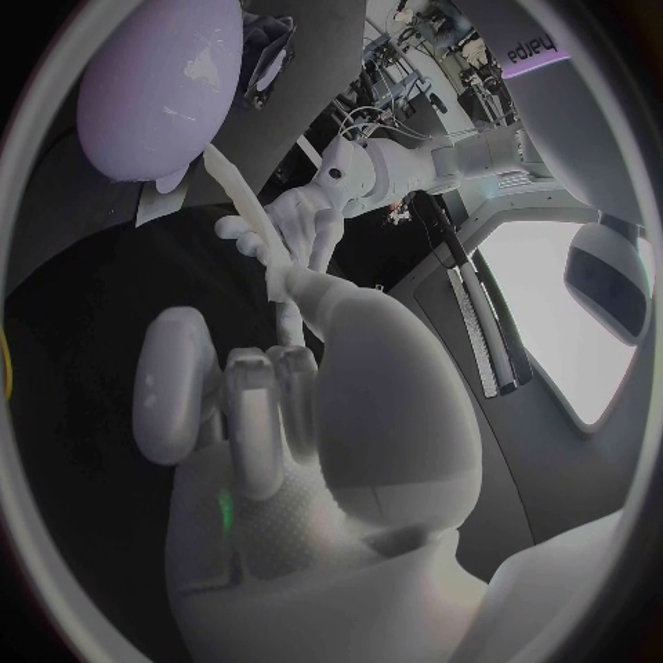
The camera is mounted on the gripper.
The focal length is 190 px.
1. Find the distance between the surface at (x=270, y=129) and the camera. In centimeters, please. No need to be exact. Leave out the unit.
41
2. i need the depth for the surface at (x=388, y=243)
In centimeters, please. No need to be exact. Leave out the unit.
285
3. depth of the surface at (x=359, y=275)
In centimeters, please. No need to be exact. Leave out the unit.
310
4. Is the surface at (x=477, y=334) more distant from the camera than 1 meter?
Nope.
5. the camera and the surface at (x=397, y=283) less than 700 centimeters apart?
Yep.
